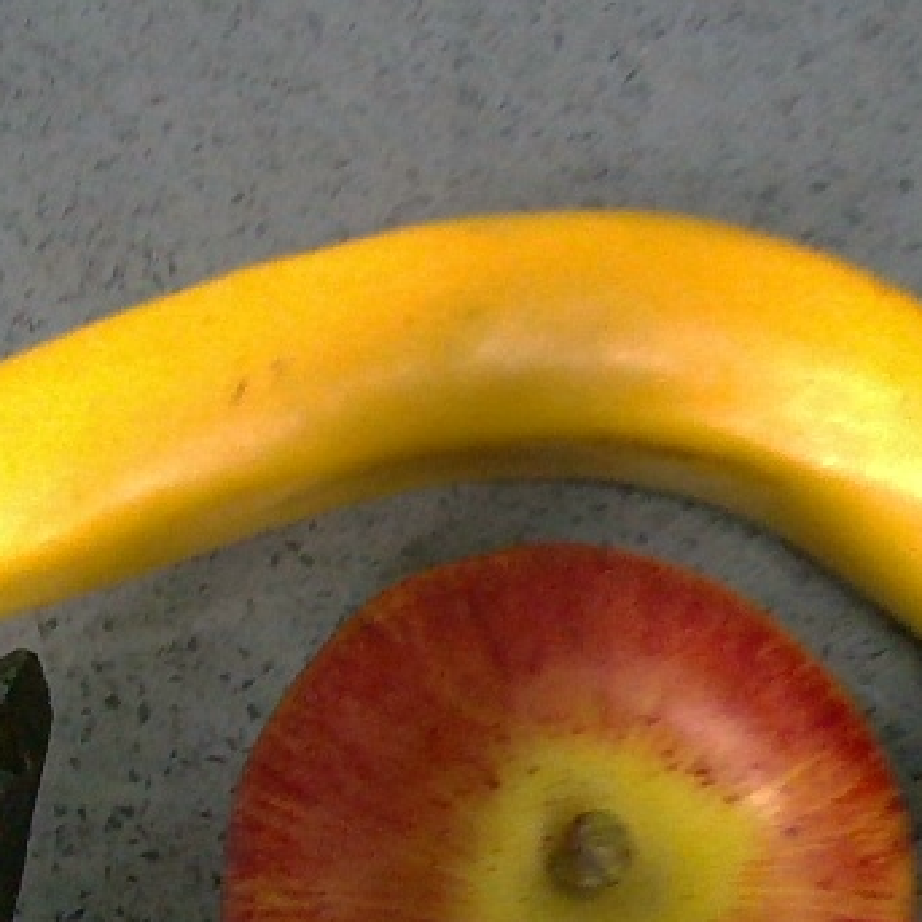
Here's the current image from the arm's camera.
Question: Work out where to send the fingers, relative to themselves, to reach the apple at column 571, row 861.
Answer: Right 7 millimeters, down 8 millimeters, back 16 millimeters.

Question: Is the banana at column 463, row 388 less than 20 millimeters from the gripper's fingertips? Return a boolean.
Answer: False

